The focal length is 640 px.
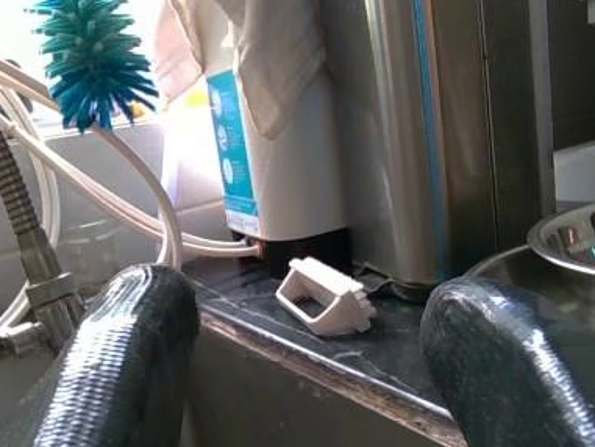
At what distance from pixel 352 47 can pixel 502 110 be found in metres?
0.093

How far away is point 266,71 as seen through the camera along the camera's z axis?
0.391 metres

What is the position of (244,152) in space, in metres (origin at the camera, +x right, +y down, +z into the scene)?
(-0.038, -0.051, 0.442)

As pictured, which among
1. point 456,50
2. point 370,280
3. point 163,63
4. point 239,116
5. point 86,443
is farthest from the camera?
point 163,63

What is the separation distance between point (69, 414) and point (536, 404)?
5.0 centimetres

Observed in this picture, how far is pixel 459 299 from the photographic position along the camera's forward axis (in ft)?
0.298

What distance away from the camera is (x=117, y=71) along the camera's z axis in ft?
1.099

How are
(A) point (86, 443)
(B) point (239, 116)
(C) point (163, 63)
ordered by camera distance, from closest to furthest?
(A) point (86, 443), (B) point (239, 116), (C) point (163, 63)

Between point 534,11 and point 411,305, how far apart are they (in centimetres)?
17.7

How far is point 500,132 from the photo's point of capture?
0.353m

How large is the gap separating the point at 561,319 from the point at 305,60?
346 millimetres

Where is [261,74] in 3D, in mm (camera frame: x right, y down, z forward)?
(-23, -93, 390)

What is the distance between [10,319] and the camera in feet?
1.326

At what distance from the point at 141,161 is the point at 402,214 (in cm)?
15.6

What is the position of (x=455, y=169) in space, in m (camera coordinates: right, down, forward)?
(0.086, -0.030, 0.348)

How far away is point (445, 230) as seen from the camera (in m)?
0.352

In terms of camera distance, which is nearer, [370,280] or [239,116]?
[370,280]

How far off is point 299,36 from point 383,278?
0.160m

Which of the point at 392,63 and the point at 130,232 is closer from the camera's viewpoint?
the point at 392,63

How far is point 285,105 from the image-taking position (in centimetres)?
40.1

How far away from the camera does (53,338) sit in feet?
0.991

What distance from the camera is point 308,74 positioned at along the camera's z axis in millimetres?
404

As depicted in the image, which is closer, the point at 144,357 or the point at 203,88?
the point at 144,357
